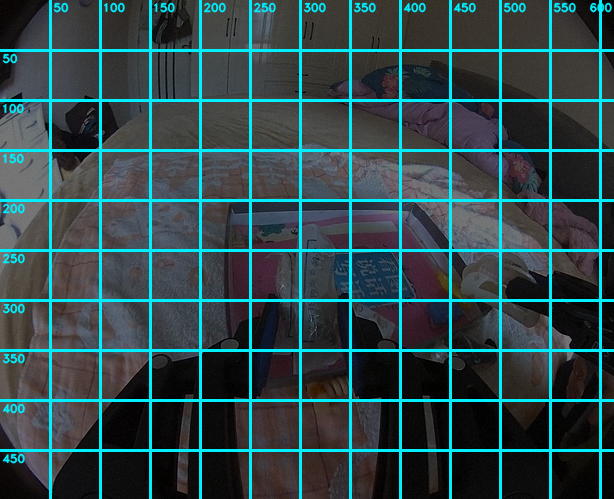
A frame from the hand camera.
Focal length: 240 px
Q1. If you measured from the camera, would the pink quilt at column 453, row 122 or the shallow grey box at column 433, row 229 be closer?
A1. shallow grey box

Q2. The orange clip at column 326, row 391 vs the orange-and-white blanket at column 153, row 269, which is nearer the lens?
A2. orange clip

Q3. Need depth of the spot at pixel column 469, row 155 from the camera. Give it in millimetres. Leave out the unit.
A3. 876

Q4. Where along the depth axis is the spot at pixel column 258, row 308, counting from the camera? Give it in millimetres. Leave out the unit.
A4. 233

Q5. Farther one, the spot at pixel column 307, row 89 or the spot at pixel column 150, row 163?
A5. spot at pixel column 307, row 89

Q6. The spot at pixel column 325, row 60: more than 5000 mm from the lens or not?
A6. no

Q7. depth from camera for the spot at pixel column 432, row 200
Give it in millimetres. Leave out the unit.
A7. 440

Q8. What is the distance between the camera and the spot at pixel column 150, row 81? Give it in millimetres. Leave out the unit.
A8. 1970

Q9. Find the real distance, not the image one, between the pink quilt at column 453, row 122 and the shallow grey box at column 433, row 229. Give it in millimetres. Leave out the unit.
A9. 962

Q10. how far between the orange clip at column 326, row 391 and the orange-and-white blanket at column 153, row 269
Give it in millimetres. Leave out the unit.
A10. 241

